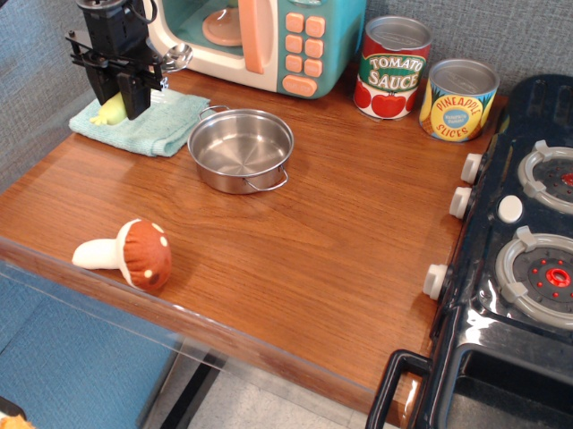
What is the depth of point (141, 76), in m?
0.485
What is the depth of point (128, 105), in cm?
50.7
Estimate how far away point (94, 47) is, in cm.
48.0
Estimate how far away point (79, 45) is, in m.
0.491
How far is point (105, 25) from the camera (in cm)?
45.6
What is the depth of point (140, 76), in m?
0.486
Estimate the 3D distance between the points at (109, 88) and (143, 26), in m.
0.069
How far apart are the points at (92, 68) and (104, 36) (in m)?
0.041
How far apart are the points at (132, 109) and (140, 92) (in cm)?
1.8
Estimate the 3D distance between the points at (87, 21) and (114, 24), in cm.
2.5
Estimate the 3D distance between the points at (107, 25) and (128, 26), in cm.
2.4
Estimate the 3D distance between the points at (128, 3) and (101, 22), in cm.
3.0
